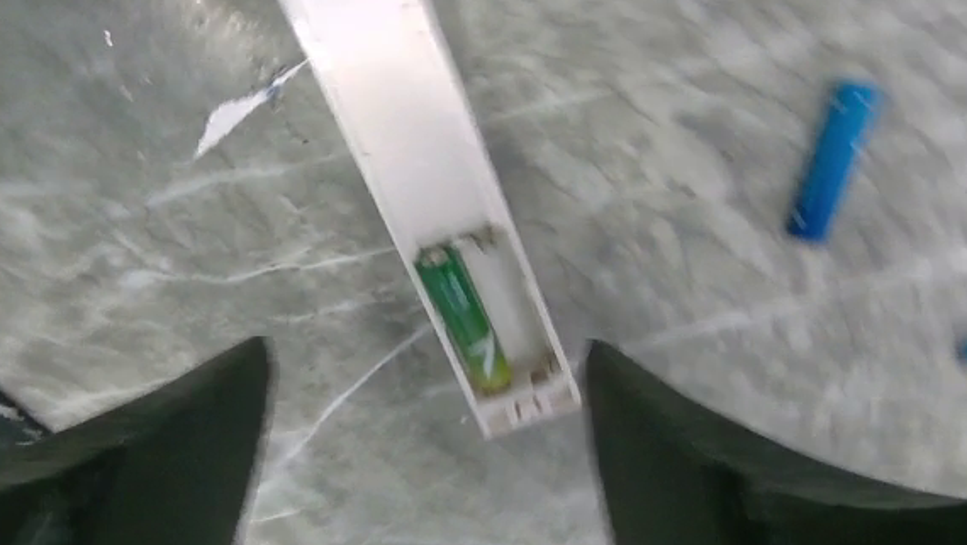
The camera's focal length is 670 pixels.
Q: left/right distance from the fingertips to the blue battery seen at <855, 101>
A) 10.8 centimeters to the left
B) 10.8 centimeters to the right
A: B
Q: Am I, at my fingertips, closer than 1 centimeter to the green battery seen at <441, 267>?
A) Yes
B) No
A: B
Q: If the end effector travels 11 centimeters straight along where it's pointed, does it stop short of the blue battery seen at <855, 101>?
A) No
B) Yes
A: A
